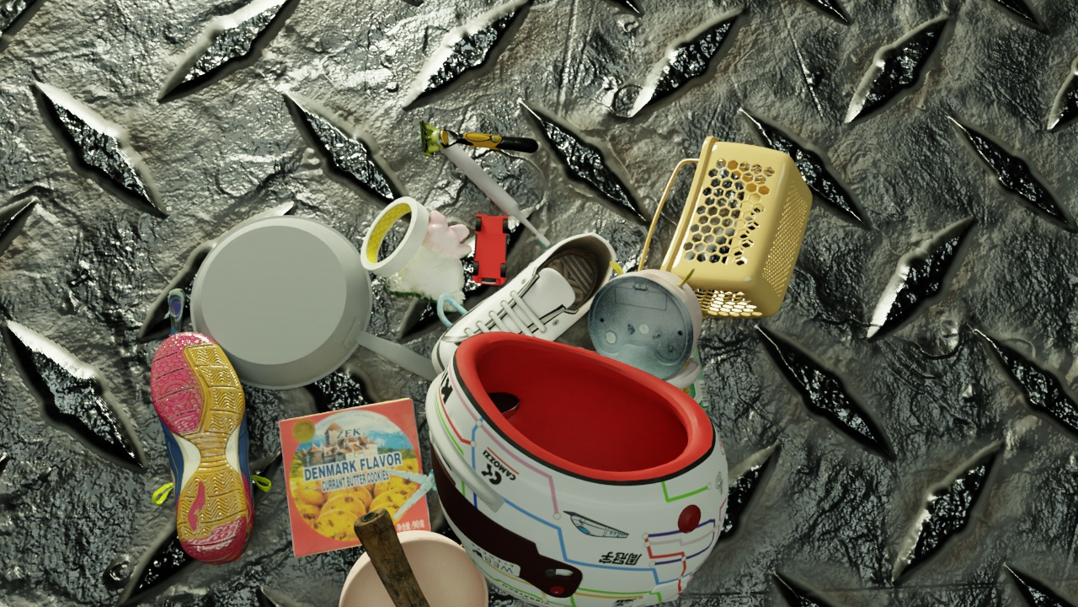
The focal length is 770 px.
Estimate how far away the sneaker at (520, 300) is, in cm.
83.3
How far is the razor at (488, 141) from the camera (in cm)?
91.5
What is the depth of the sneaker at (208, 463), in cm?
80.2
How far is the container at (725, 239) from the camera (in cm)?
89.0
